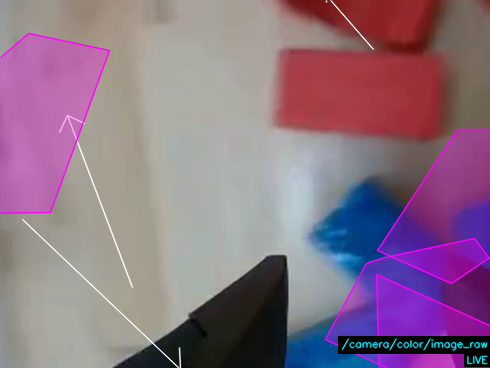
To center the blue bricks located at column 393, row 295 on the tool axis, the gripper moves 2 centimeters right and 5 centimeters down.
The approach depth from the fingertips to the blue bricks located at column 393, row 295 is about 7 centimeters.
